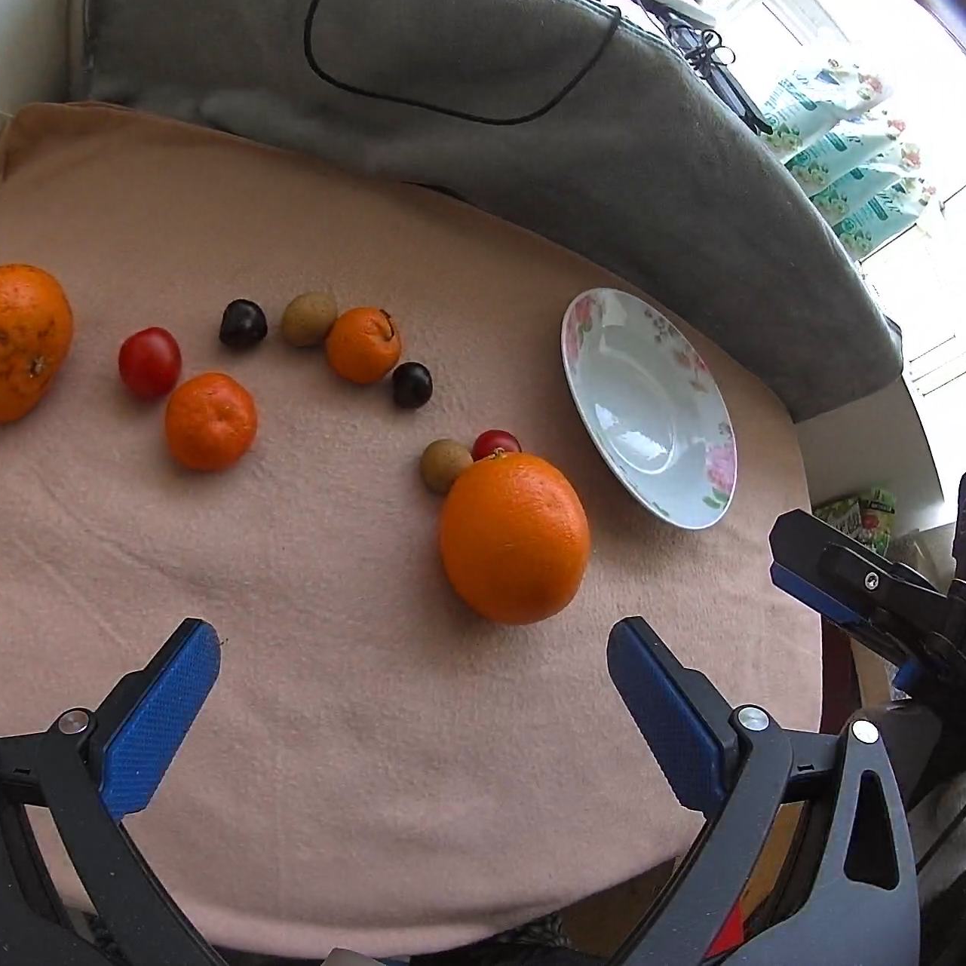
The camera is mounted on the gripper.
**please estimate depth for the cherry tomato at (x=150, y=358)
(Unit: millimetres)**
173 millimetres

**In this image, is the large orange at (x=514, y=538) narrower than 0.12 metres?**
Yes

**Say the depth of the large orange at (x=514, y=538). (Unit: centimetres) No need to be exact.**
17 centimetres

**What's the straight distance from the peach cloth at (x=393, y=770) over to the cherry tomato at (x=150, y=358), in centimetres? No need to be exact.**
21 centimetres

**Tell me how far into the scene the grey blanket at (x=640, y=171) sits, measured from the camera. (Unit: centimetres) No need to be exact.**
22 centimetres

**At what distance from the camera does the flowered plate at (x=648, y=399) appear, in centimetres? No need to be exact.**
31 centimetres

